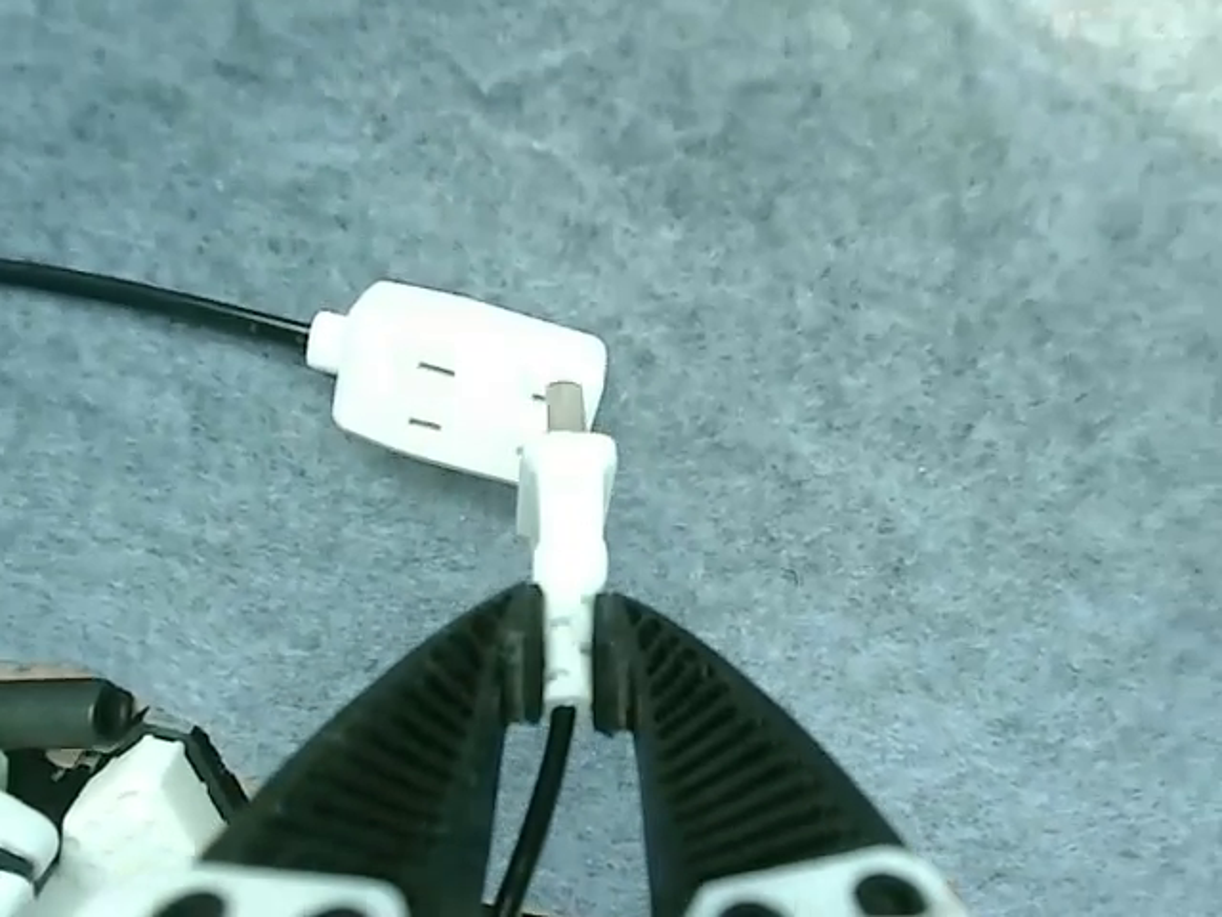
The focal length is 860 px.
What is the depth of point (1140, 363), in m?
0.18
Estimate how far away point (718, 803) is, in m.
0.09
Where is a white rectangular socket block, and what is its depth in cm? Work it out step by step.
Location: (443, 373)
Endpoints: (427, 461), (475, 300)
Span in pixels = sqrt((475 - 427)^2 + (461 - 300)^2) = 168 px
Actual span: about 3.3 cm
Distance = focal length * actual span / span in pixels = 860 * 3.3 / 168 = 16.9 cm
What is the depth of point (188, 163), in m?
0.16
